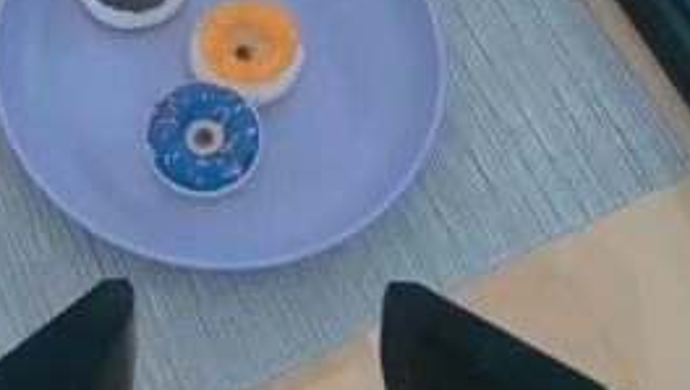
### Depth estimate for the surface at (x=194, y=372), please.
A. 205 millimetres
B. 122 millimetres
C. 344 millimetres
C.

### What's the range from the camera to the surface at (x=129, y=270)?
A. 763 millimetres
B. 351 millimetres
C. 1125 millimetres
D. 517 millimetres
B.

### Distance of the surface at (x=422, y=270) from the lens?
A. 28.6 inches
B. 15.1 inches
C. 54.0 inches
B.

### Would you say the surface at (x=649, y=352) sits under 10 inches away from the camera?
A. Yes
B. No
B.

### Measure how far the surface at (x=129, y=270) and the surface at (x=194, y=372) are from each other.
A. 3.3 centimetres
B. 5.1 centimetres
B.

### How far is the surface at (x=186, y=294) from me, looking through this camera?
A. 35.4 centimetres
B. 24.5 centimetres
A.

